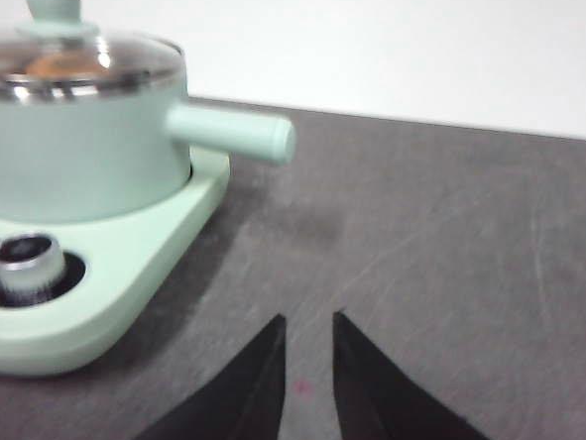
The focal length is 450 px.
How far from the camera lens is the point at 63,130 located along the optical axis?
26.2 centimetres

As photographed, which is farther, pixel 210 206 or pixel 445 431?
pixel 210 206

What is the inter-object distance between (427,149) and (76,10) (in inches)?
17.23

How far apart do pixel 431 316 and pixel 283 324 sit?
0.742 ft

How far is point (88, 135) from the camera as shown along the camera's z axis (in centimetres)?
26.8

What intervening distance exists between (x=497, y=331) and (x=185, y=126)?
253 mm

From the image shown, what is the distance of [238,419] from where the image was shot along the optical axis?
74mm

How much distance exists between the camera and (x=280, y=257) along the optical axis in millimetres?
367

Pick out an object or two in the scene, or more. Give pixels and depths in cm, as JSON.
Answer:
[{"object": "potato", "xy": [56, 62], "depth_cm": 26.5}]

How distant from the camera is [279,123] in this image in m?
0.286

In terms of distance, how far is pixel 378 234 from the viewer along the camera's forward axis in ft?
1.323

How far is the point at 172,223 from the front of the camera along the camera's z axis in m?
0.300

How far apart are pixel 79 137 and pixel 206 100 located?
480 mm

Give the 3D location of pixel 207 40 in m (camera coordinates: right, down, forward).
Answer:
(-0.132, -0.281, 0.705)

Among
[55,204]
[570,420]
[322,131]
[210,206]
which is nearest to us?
[570,420]

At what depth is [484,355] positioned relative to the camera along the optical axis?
0.936ft

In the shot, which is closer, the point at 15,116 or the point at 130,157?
the point at 15,116

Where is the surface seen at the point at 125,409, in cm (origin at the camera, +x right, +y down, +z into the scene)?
(-8.9, 10.1, 24.1)
